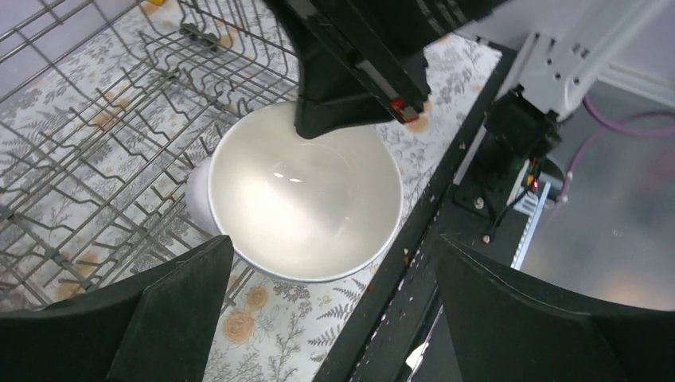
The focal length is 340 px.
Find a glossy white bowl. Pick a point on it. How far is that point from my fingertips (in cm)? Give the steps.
Where the fingertips would meet: at (334, 237), depth ≈ 14.9 cm
Glossy white bowl: at (306, 195), depth ≈ 25.1 cm
Ahead = object depth - fingertip depth = 25.1 - 14.9 = 10.2 cm
Right of the fingertips ≈ -2.2 cm
Down from the fingertips ≈ -1.8 cm
Distance = sqrt(ahead^2 + right^2 + down^2) = sqrt(10.2^2 + (-2.2)^2 + (-1.8)^2) = 10.6 cm
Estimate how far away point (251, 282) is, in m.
0.458
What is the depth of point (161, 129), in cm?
57.2
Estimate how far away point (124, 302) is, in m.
0.074
